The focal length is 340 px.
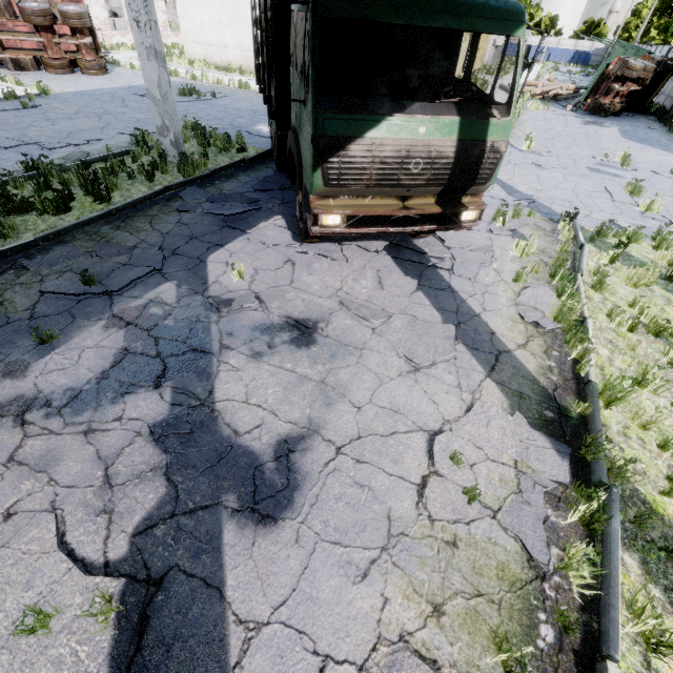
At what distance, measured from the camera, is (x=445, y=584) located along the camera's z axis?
2801 mm

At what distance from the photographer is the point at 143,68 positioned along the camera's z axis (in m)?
8.35

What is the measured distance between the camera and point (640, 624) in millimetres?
2535

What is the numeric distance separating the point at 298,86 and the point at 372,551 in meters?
5.92

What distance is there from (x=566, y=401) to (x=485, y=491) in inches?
73.7

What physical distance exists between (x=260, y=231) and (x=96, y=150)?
23.0 feet

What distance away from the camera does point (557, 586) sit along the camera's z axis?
2.85 meters

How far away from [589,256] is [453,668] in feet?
26.0

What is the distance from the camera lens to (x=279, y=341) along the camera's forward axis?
472 centimetres

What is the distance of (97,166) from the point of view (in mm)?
8961

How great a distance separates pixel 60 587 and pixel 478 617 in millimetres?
3231

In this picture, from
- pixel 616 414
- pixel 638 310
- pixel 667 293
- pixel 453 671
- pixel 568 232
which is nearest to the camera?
pixel 453 671

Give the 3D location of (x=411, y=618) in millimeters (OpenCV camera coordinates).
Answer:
(586, 2199, 2621)

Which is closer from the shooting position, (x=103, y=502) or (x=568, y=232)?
(x=103, y=502)

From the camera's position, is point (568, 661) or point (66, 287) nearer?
point (568, 661)

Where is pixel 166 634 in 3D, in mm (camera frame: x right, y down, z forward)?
(-1237, 2172, 2451)

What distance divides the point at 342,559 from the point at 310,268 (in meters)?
4.50

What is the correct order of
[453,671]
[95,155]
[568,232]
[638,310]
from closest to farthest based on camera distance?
[453,671] → [638,310] → [568,232] → [95,155]

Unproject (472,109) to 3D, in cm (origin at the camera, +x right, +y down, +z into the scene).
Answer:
(187, -312, 463)

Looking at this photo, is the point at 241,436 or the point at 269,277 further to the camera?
the point at 269,277

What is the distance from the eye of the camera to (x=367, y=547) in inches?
116

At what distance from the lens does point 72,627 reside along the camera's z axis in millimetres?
2383

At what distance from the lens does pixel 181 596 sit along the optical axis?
103 inches
